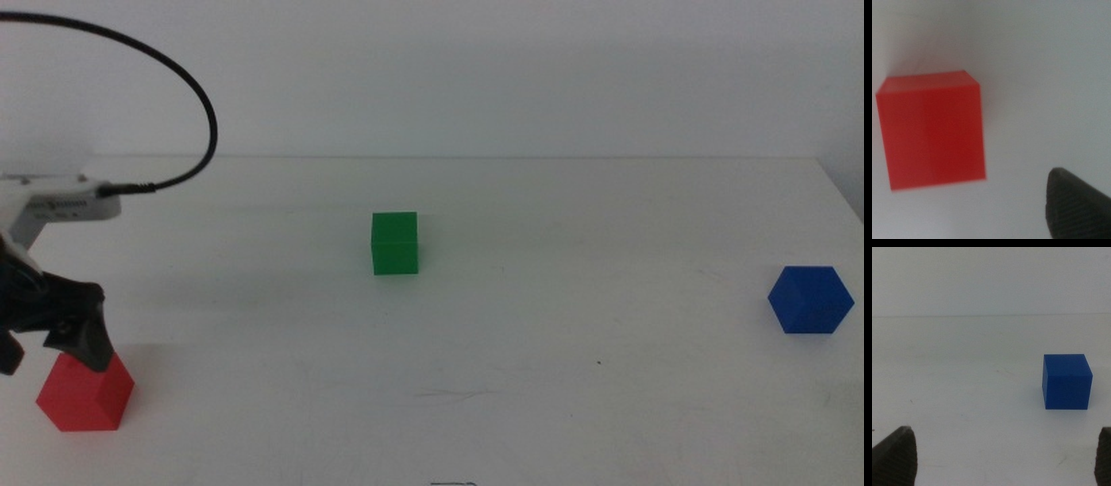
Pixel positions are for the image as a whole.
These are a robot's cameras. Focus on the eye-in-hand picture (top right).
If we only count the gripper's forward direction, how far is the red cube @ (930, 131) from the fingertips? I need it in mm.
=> 27 mm
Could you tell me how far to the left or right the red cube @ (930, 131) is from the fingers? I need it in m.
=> 0.012 m left
